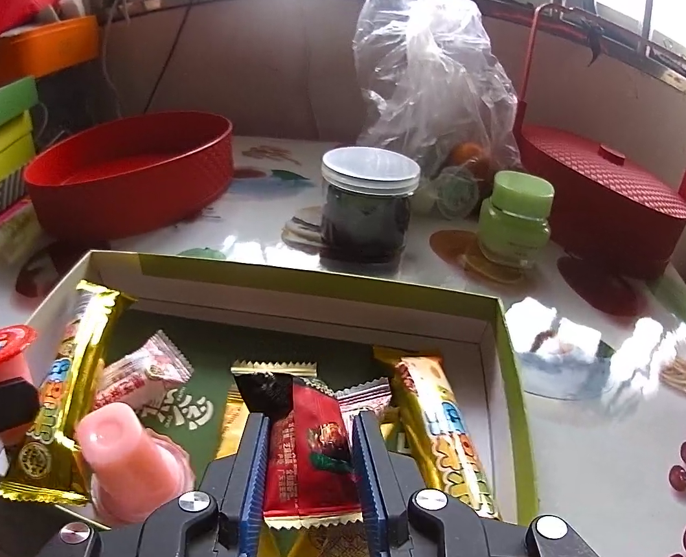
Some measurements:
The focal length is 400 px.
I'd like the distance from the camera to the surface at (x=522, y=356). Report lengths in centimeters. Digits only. 22.1
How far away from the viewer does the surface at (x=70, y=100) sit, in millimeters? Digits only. 491
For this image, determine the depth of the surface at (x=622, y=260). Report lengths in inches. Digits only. 12.1
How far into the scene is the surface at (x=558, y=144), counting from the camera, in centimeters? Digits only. 35.1
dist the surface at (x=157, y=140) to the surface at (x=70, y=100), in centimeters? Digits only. 25.7
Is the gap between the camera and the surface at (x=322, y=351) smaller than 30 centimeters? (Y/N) Y
